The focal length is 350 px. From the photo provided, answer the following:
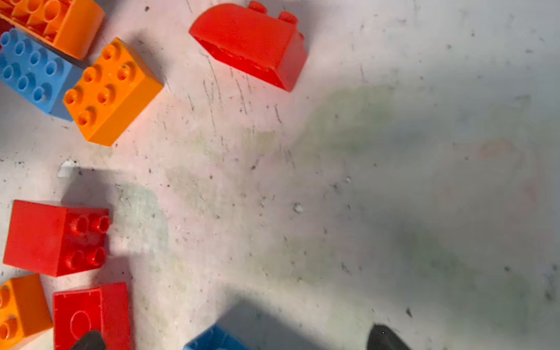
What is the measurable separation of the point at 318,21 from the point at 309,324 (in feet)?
0.444

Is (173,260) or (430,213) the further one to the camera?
(173,260)

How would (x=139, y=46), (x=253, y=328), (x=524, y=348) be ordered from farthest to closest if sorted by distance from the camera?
(x=139, y=46) > (x=253, y=328) > (x=524, y=348)

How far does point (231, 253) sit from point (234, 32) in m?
0.099

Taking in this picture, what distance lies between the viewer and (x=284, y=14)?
5.94 inches

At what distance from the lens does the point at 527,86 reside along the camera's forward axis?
15.5 cm

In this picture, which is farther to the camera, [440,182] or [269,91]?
[269,91]

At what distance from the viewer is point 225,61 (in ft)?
0.595

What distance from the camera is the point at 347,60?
172mm

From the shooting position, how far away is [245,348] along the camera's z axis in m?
0.168

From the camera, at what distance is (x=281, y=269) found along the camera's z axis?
0.561 ft

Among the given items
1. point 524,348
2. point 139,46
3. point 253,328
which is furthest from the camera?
point 139,46

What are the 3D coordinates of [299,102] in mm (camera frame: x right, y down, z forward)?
(9, -34, 175)

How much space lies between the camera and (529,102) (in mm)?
155

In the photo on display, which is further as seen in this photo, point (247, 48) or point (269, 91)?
point (269, 91)

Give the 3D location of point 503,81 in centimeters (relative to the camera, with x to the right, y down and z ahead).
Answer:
(9.0, -3.7, 15.7)

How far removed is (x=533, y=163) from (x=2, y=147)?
0.991ft

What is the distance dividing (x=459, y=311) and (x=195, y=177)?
12.8cm

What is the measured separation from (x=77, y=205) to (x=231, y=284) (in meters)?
0.108

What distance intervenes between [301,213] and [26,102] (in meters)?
0.204

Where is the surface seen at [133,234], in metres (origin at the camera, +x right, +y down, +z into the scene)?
(-0.083, 0.031, 0.190)

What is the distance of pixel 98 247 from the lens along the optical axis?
18.4 centimetres

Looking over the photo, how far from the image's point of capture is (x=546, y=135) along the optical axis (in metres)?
0.153
